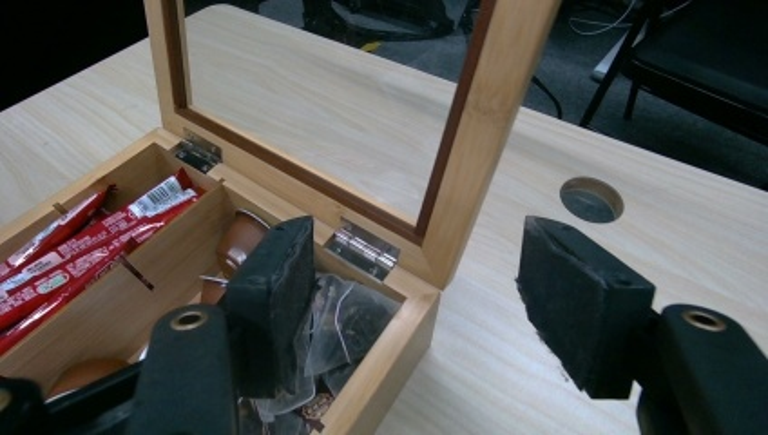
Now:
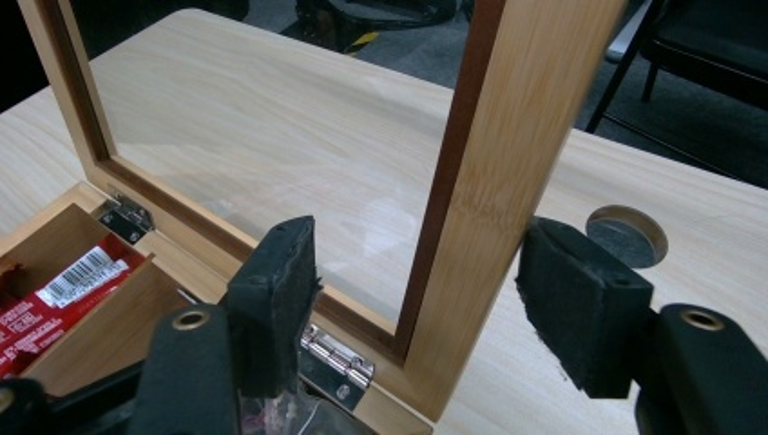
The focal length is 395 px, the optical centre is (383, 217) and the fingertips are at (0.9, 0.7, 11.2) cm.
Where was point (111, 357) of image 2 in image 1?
[187, 256]
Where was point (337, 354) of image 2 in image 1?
[370, 247]
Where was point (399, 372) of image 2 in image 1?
[417, 249]
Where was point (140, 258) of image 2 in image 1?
[202, 189]
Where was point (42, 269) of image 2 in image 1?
[129, 191]
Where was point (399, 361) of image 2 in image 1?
[418, 240]
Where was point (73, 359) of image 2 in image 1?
[158, 255]
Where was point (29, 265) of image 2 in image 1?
[120, 187]
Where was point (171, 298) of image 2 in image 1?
[230, 219]
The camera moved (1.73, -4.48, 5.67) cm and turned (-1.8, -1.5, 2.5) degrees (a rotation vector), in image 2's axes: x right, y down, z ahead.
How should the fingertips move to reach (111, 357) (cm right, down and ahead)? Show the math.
In image 1: (187, 256)
Lens distortion: small
Corrected for the turn = (187, 256) rotated by (1.8, 1.5, -2.5) degrees = (202, 251)
Parallax in y = 251 - 357 = -106 px
Pixels from centre = 251 - 217 = 34 px
Depth = (focal length * move down - pixels from centre * move ahead) / parallax = (395 * (-4.48) - 34 * 5.67) / (-106) = (-1769.6 - 192.78) / (-106) = -1962.38 / (-106) = 18.5 cm
Right of the camera ≈ -12.9 cm
Down from the camera ≈ 6.7 cm
Offset = (right, down, depth) - fingertips = (-12.9, 6.7, 18.5) - (0.9, 0.7, 11.2) = (-13.8, 6.0, 7.3) cm
Between the fingers? no
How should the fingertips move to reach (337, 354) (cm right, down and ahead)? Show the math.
In image 1: (370, 247)
Lens distortion: small
Corrected for the turn = (370, 247) rotated by (1.8, 1.5, -2.5) degrees = (381, 235)
Parallax in y = 235 - 354 = -119 px
Pixels from centre = 235 - 217 = 18 px
Depth = (focal length * move down - pixels from centre * move ahead) / parallax = (395 * (-4.48) - 18 * 5.67) / (-119) = (-1769.6 - 102.06) / (-119) = -1871.66 / (-119) = 15.7 cm
Right of the camera = (x - centre x) * depth / focal length = (337 - 383) * 15.7 / 395 = -1.8 cm
Down from the camera = (y - centre y) * depth / focal length = (354 - 217) * 15.7 / 395 = 5.4 cm
Offset = (right, down, depth) - fingertips = (-1.8, 5.4, 15.7) - (0.9, 0.7, 11.2) = (-2.7, 4.7, 4.5) cm
Between the fingers? no
